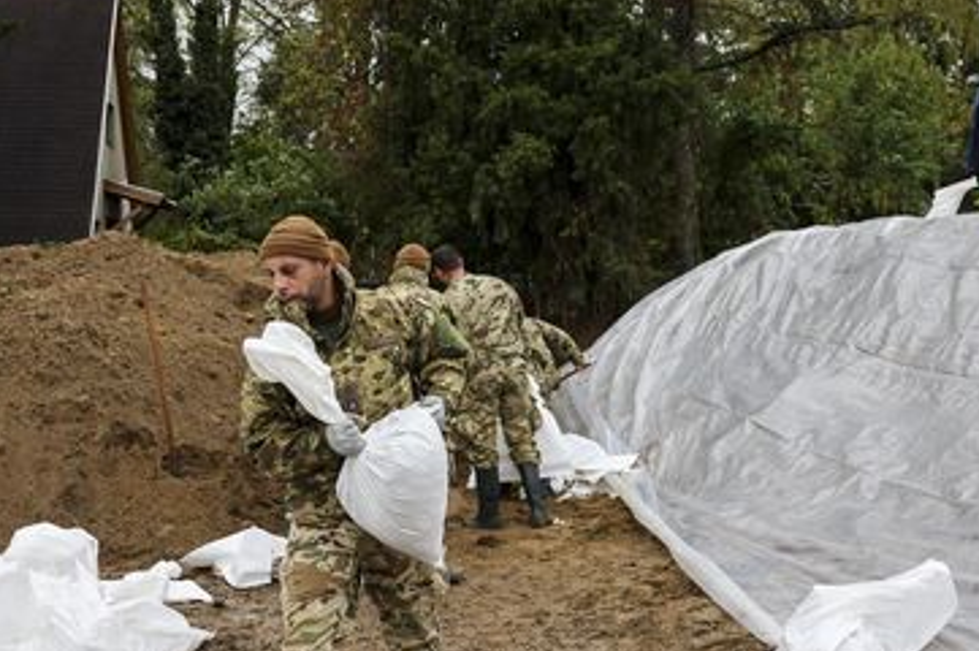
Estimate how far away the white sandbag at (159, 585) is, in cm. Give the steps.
Edge pixels: (104, 592), (213, 597)
Actual size ≈ 33.7 cm
Size in pixels = √((213 − 104)² + (597 − 592)²) = 109 px
Focal length ≈ 1220 px
Distance = focal length × actual size / size in pixels = 1220 × 33.7 / 109 = 377.2 cm
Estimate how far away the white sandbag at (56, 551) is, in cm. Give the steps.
Edge pixels: (3, 552), (99, 571)
Actual size ≈ 32.0 cm
Size in pixels = √((99 − 3)² + (571 − 552)²) = 98 px
Distance = focal length × actual size / size in pixels = 1220 × 32.0 / 98 = 398.4 cm
